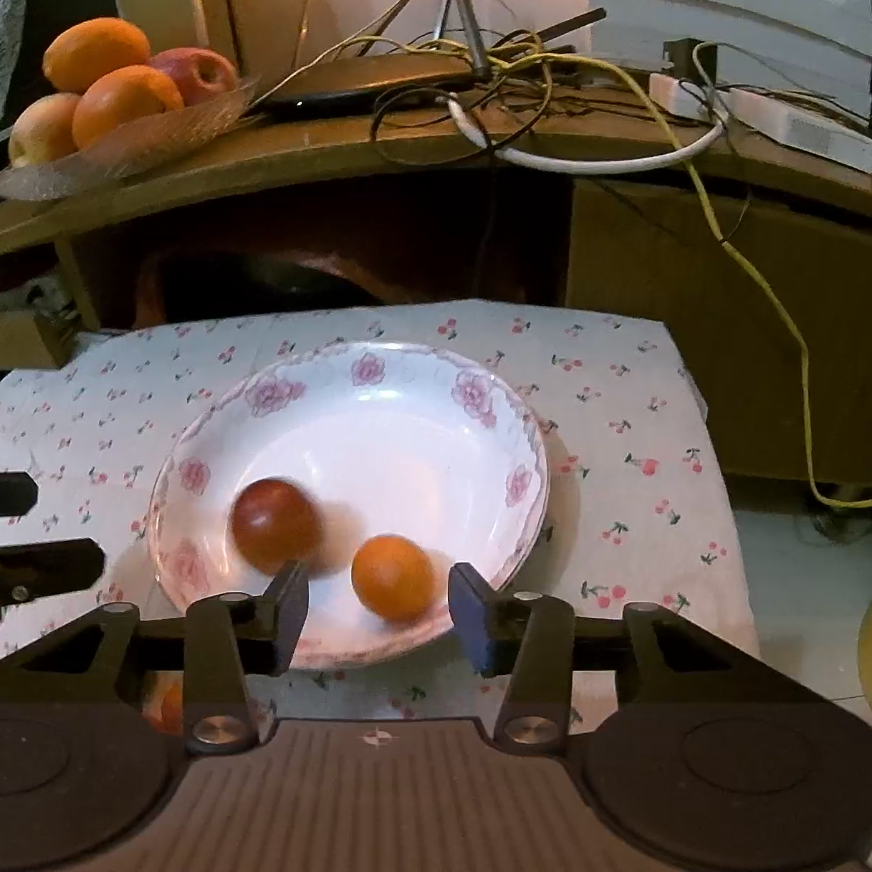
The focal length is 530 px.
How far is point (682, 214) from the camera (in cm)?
26.6
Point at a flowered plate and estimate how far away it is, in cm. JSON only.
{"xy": [377, 378], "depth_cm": 28.9}
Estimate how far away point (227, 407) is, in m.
0.279
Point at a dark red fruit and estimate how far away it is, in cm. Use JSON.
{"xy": [276, 525], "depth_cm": 21.5}
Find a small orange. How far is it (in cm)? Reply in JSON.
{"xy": [393, 577], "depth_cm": 18.9}
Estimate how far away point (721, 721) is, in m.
0.048
